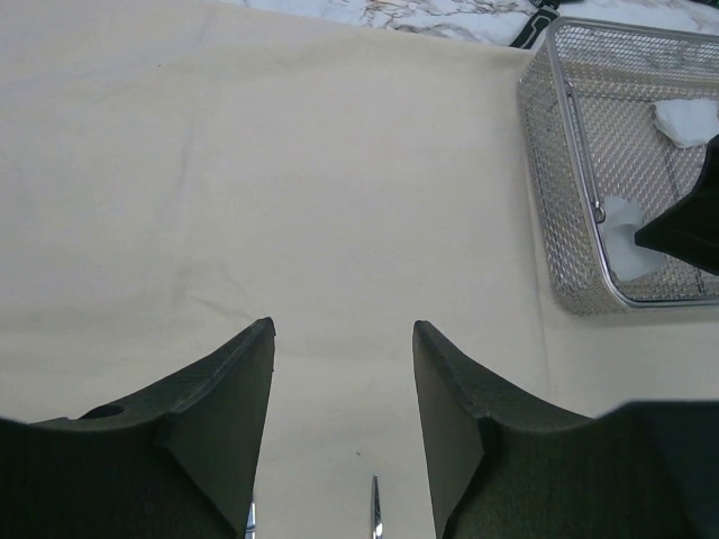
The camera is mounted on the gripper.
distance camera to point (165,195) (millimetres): 327
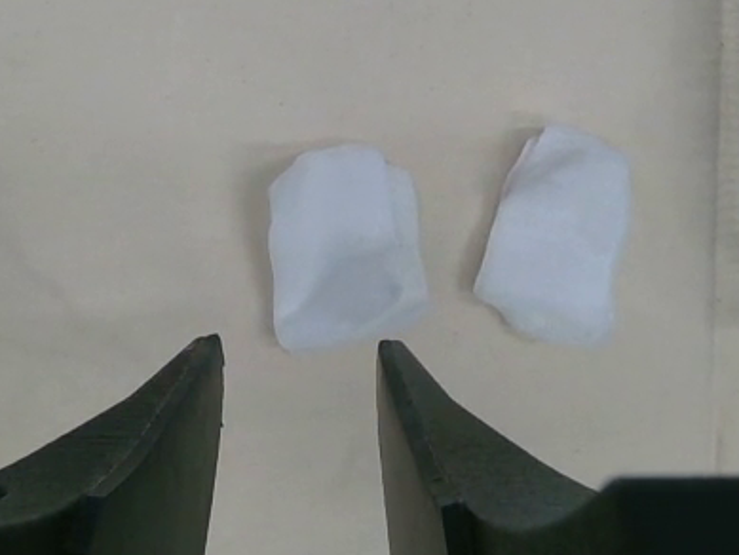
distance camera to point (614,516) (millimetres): 35
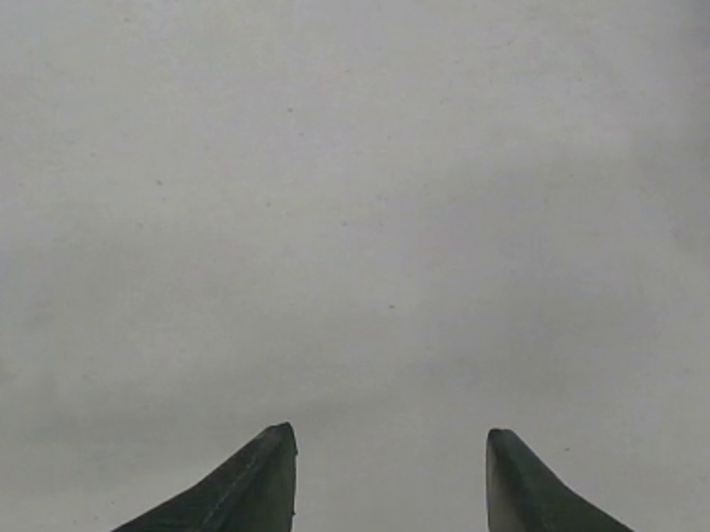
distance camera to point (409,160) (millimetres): 210
